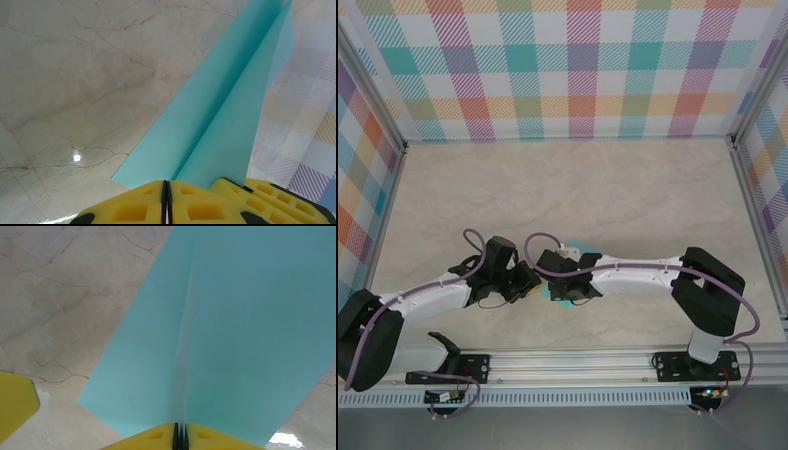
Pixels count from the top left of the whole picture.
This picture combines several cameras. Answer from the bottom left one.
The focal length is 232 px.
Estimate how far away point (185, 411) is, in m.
0.122
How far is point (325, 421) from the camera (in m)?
0.110
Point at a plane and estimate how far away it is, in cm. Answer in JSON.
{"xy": [244, 322], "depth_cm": 11.1}
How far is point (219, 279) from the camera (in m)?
0.111
